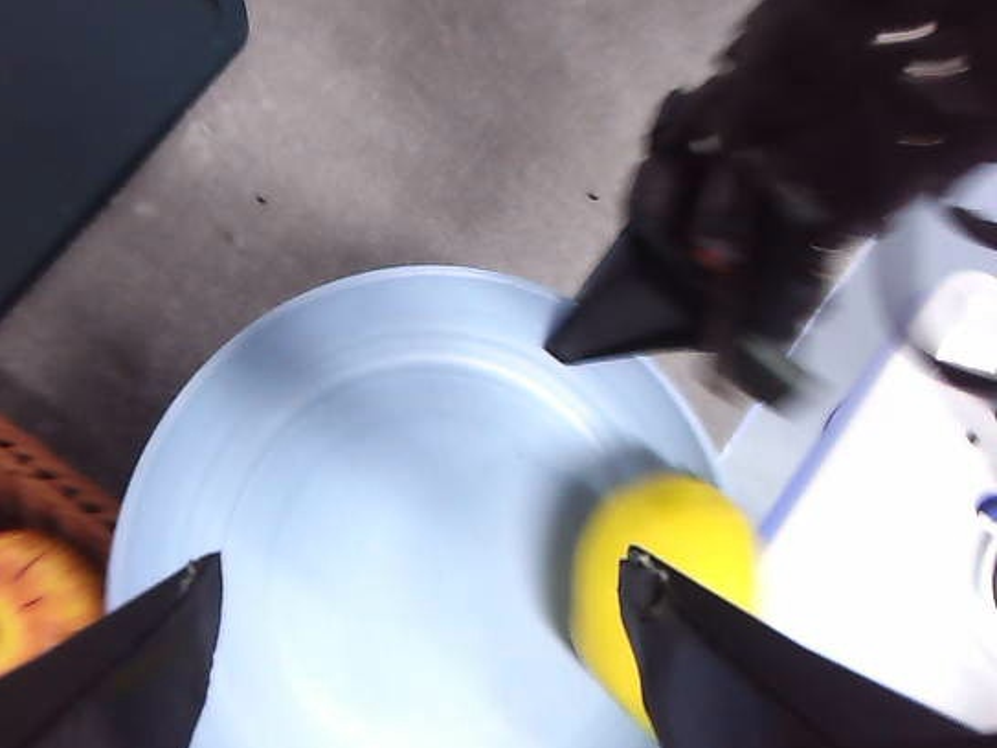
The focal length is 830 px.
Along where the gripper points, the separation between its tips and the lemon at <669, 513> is 12.2 cm.
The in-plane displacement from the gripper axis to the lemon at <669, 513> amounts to 7.8 cm right and 5.2 cm down.
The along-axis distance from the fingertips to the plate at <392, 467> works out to 15.5 cm.
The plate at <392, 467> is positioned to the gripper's left.
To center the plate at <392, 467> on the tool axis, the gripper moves 1.1 cm left and 5.1 cm down.
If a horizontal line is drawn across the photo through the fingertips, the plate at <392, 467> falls above it.
